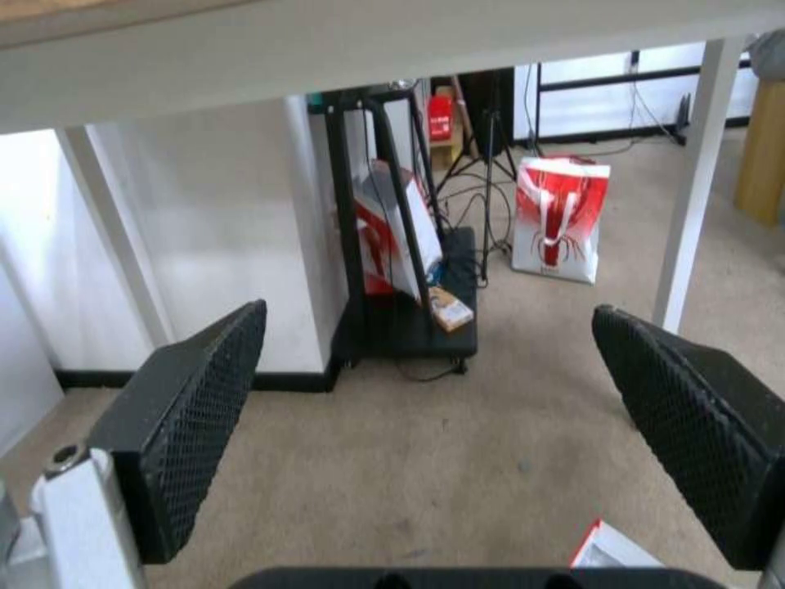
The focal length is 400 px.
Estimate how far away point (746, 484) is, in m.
0.070
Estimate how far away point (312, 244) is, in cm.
102.2
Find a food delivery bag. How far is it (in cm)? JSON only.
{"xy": [610, 550], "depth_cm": 43.4}
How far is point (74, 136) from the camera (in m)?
0.828
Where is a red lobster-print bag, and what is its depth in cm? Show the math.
Location: (561, 216)
Edges: (515, 211), (599, 223)
Size in the image = √((599 - 515)² + (223 - 211)²) = 85 px
True size ≈ 26.9 cm
Depth = focal length × true size / size in the image = 400 × 26.9 / 85 = 126.6 cm
